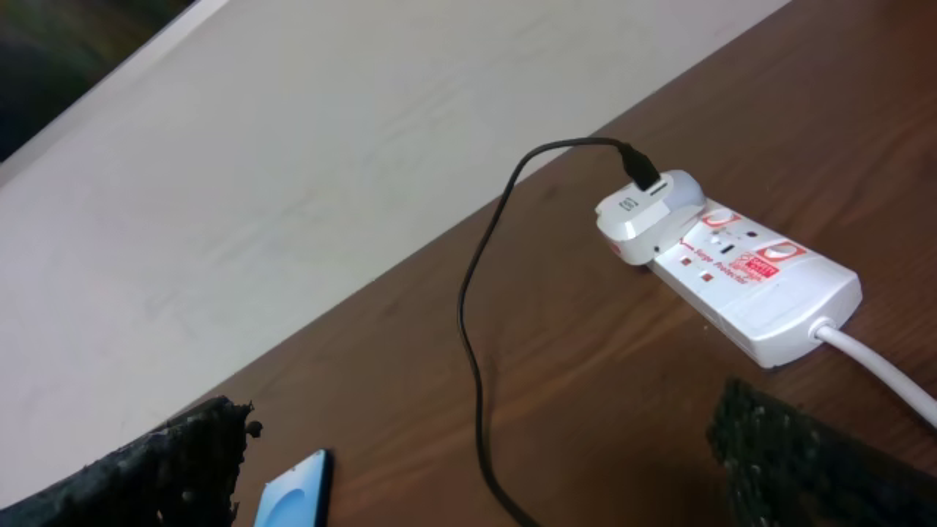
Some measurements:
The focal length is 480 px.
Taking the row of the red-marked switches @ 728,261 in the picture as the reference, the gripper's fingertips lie below it.
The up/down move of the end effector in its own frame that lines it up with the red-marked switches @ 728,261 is 1.8 inches down.
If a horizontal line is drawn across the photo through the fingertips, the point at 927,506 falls below it.
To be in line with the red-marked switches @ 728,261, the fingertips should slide 6.1 inches right.
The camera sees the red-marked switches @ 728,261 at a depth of 11.0 inches.
